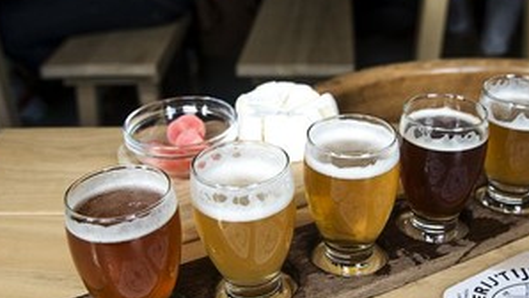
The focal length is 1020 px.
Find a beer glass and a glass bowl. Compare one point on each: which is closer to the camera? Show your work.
Beer glass: at (128, 254), depth ≈ 51.6 cm
Glass bowl: at (178, 132), depth ≈ 67.2 cm
Comparison: 51.6 < 67.2
Answer: beer glass
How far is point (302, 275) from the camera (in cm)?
58.8
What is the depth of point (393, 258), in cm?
60.2
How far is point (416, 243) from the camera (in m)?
0.62
